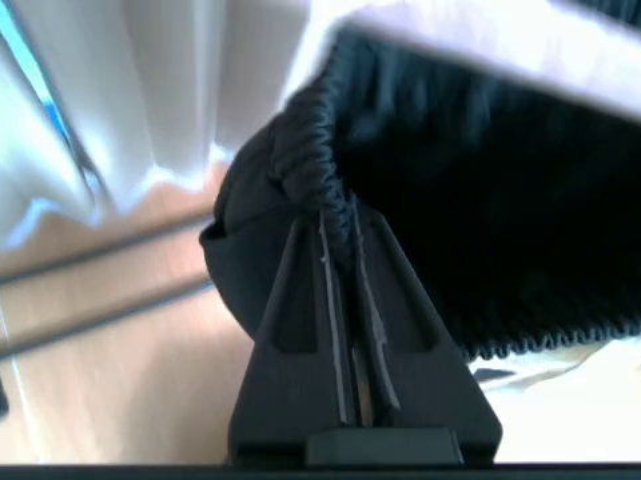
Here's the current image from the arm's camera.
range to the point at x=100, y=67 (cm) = 66.8
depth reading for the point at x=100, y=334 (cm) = 101.0
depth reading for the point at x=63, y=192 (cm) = 93.2
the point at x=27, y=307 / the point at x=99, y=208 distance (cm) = 28.3
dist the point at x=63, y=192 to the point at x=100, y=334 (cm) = 33.9
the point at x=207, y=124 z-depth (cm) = 95.7
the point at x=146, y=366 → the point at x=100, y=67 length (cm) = 67.0
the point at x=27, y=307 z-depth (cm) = 98.7
